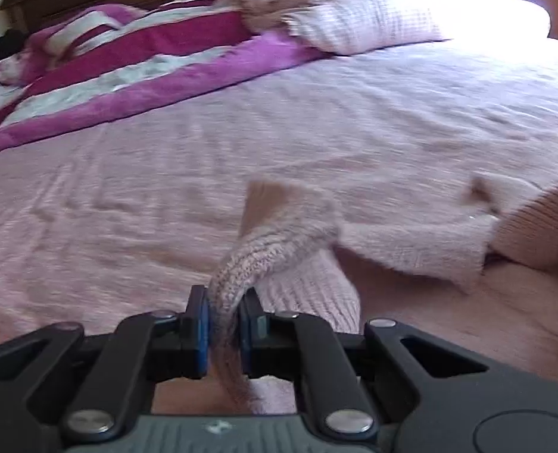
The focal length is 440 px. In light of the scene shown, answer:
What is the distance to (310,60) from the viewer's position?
1.117 meters

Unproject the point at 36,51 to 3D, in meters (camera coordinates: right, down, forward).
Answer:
(-1.000, -0.723, 1.537)

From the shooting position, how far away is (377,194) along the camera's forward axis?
0.400 m

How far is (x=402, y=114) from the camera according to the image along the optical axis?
0.621 meters

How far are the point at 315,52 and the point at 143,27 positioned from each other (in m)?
0.722

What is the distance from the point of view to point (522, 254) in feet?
0.730

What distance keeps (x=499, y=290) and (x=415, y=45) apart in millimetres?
1104

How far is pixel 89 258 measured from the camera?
0.410 metres

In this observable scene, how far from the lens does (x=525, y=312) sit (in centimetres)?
19.8

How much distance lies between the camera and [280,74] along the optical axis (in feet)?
3.488

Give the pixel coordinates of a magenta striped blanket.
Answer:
(148, 71)

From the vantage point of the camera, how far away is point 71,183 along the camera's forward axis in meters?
0.673

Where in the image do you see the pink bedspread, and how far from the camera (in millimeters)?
[154,189], 546 millimeters

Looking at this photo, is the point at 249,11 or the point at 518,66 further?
the point at 249,11

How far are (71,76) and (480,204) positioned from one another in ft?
4.939

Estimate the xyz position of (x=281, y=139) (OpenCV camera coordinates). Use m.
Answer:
(0.004, -0.122, 0.612)

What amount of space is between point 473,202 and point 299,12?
908 millimetres

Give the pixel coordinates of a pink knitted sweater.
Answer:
(410, 249)

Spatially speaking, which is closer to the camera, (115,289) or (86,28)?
(115,289)

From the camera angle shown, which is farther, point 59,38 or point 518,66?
point 59,38
